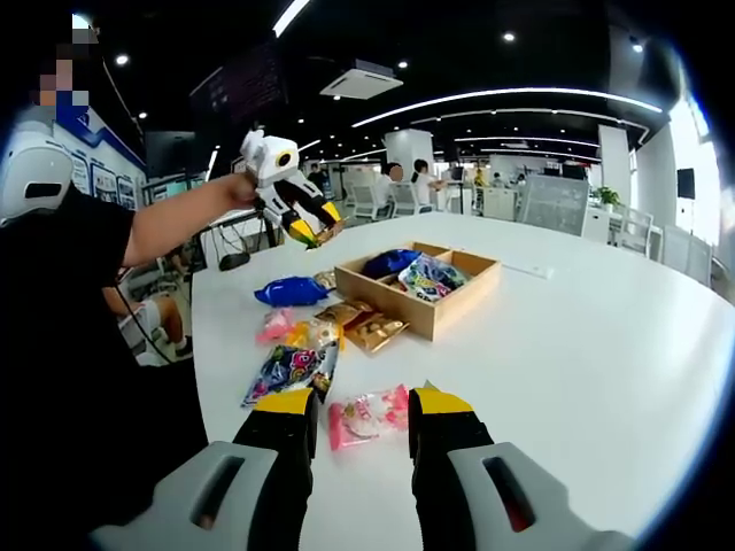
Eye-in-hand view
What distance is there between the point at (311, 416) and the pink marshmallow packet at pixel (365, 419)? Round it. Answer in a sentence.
The pink marshmallow packet at pixel (365, 419) lies at a distance from the point at (311, 416) of about 9 centimetres.

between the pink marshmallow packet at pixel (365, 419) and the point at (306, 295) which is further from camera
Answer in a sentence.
Depth comparison of the pink marshmallow packet at pixel (365, 419) and the point at (306, 295): the farther is the point at (306, 295).

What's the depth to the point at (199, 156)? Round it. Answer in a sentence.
The range from the camera to the point at (199, 156) is 125 centimetres.

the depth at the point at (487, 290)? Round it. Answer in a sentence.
The camera sees the point at (487, 290) at a depth of 35 centimetres.

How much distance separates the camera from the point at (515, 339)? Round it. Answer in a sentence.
The range from the camera to the point at (515, 339) is 24 centimetres.

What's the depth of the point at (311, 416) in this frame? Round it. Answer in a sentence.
The point at (311, 416) has a depth from the camera of 9 centimetres.

